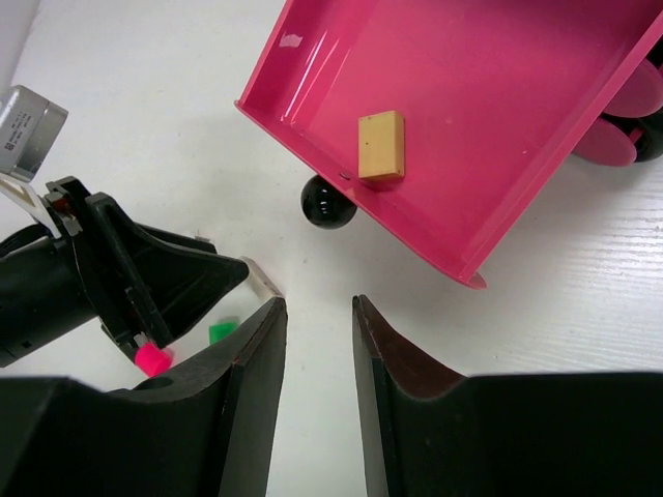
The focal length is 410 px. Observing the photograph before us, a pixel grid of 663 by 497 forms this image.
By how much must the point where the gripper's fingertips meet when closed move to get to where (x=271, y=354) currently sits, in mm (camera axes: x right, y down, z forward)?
(-12, 9, -36)

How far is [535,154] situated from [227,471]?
6.63 inches

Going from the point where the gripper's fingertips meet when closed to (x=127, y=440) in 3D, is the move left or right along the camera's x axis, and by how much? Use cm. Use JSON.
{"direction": "left", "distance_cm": 1.7}

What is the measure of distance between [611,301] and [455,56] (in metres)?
0.173

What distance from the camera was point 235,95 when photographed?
435 mm

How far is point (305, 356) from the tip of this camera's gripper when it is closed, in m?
0.191

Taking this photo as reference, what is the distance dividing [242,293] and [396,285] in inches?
5.64

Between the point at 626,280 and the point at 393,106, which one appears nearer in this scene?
the point at 393,106

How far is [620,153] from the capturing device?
23.1 cm

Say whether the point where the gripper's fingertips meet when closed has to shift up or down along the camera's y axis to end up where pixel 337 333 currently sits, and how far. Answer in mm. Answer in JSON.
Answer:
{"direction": "down", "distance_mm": 45}

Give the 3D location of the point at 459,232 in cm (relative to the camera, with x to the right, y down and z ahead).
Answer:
(5.9, -0.9, 19.3)

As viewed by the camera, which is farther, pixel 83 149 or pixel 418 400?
pixel 83 149

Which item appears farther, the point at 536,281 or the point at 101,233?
the point at 536,281

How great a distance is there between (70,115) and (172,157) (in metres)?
0.248

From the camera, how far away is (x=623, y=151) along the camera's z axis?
0.743 feet

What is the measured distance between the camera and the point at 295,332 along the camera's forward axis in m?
0.337

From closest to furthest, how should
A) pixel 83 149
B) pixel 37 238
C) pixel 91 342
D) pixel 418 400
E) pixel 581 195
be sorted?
1. pixel 418 400
2. pixel 37 238
3. pixel 581 195
4. pixel 91 342
5. pixel 83 149

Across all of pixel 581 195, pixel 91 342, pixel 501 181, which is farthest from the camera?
pixel 91 342

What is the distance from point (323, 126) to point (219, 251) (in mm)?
196

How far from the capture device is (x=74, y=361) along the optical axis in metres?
0.451

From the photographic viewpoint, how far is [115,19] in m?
0.590

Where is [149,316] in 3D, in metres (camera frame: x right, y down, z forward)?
(-0.109, 0.038, 0.243)

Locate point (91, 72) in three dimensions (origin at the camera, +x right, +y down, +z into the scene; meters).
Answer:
(-0.348, -0.258, 0.583)

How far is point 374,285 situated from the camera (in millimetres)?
316

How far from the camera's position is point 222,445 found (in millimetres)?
65

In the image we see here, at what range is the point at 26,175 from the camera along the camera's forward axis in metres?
0.203

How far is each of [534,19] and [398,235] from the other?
0.113m
